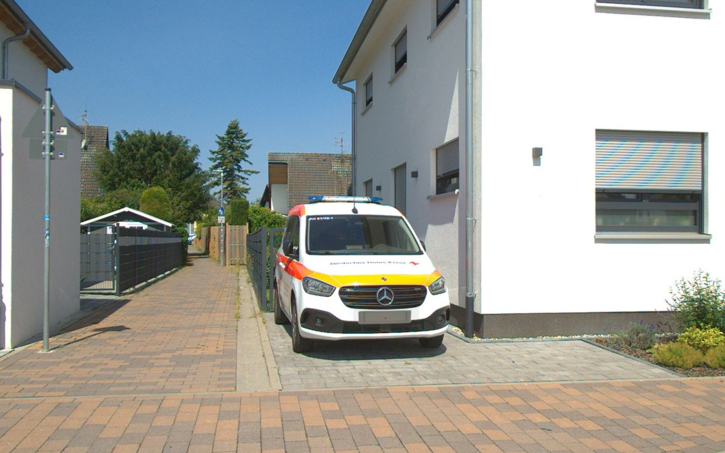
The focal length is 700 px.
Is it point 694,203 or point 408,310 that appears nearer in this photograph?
point 408,310

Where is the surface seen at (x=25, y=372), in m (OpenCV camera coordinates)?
(-3.37, 1.40, 7.09)

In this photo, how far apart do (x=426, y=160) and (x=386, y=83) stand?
14.5 feet

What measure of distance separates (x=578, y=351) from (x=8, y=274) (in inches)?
268

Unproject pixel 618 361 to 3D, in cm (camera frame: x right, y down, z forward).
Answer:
(283, 142, 770)

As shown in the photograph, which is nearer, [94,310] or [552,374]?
[552,374]

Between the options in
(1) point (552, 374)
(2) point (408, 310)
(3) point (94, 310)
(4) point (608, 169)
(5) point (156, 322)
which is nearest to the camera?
(1) point (552, 374)

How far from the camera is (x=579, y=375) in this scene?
22.6 feet

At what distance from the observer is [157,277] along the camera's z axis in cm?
2258

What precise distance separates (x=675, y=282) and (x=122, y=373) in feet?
23.6

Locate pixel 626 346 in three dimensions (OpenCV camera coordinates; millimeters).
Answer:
(3205, 1385, 8442)

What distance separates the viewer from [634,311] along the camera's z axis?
9506mm

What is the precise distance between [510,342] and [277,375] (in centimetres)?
341

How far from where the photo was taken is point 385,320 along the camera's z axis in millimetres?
7549

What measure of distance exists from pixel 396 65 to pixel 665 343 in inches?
360

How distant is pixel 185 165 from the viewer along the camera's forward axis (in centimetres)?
4361

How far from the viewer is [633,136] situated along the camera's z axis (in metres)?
9.64

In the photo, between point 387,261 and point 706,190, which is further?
point 706,190

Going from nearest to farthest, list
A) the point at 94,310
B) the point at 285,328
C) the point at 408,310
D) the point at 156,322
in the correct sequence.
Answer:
1. the point at 408,310
2. the point at 285,328
3. the point at 156,322
4. the point at 94,310

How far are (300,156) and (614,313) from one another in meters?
52.4

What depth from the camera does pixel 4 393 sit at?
609 centimetres

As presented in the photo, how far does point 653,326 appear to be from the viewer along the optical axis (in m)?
8.38

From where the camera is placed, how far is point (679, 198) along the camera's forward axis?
32.3 ft
